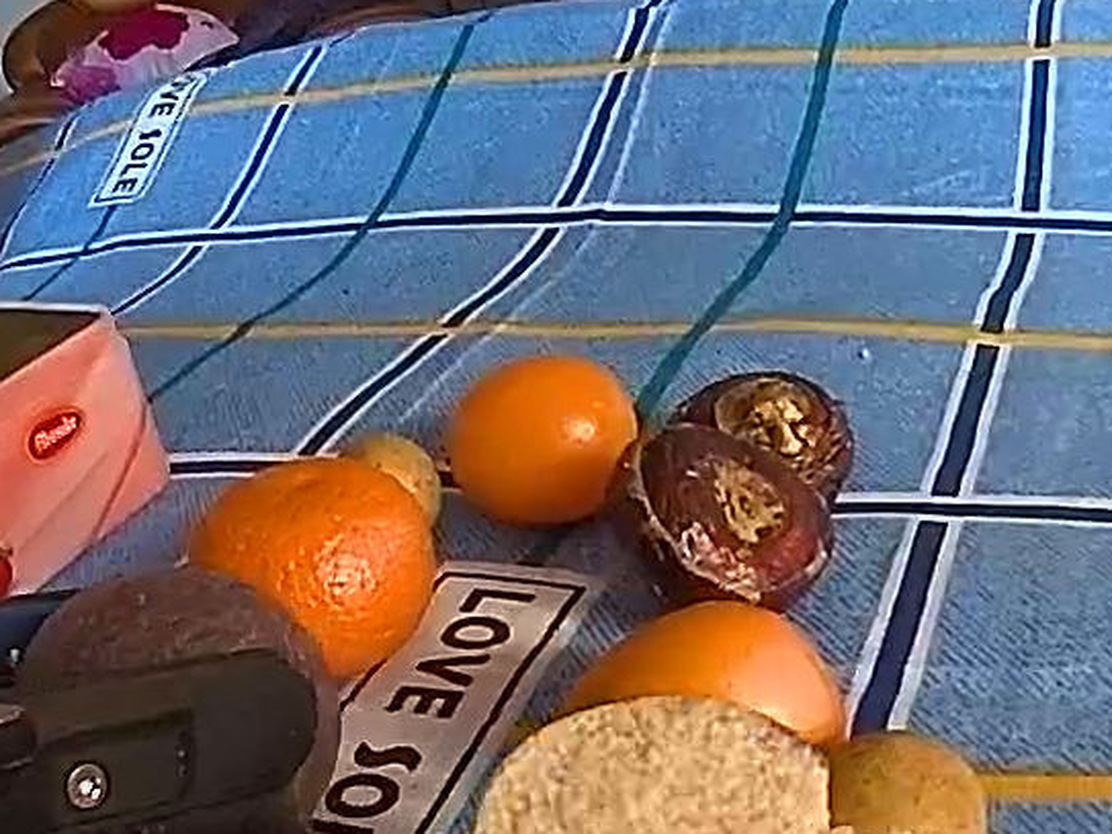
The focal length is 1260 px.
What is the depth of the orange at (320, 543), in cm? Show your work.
Real size ≈ 4.2 cm
Edge pixels: (241, 480), (419, 622)
Apparent size = √((419 - 241)² + (622 - 480)²) = 228 px
Depth = focal length · real size / apparent size = 1260 · 4.2 / 228 = 23.2 cm
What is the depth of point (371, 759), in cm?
20.8
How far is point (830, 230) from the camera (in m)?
0.377
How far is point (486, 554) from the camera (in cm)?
25.7
